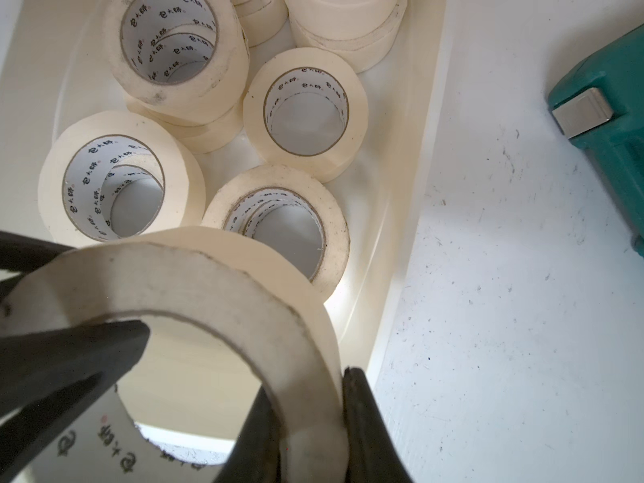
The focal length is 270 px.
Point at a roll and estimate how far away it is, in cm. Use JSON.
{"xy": [308, 69], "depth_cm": 25.8}
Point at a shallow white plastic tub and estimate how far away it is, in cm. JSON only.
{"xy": [58, 84], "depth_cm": 24.7}
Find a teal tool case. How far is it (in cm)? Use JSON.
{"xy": [619, 101], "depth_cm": 24.0}
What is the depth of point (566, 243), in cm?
28.3
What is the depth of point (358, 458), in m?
0.063
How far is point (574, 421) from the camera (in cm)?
27.1
